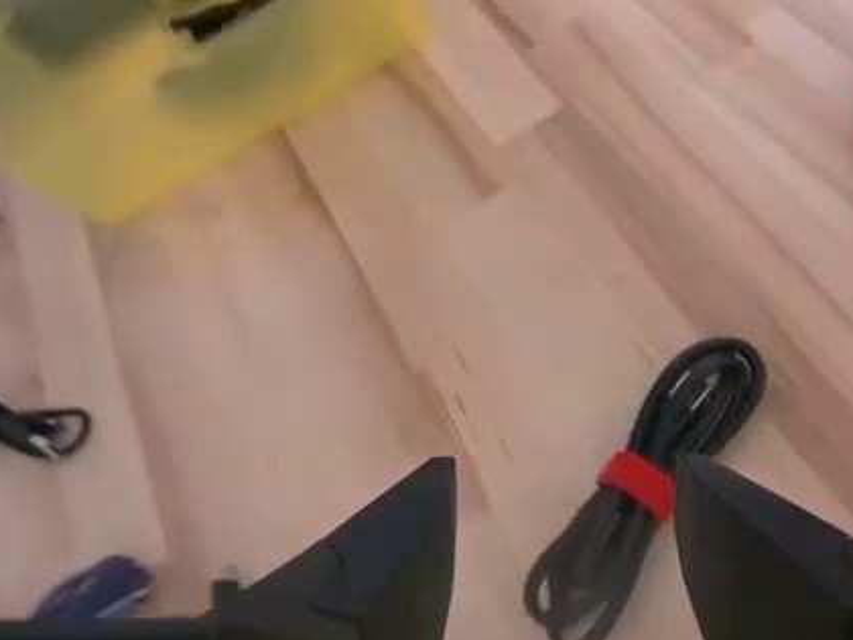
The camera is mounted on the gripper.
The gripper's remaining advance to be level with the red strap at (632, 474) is 10.6 centimetres.
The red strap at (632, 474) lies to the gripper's right.
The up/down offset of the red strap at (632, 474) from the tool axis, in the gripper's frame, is 5.9 centimetres down.
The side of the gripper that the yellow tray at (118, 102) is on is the left.
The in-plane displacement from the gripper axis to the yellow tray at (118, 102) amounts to 21.1 centimetres left and 6.6 centimetres up.
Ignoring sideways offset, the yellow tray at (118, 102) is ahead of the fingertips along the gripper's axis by 26.6 centimetres.
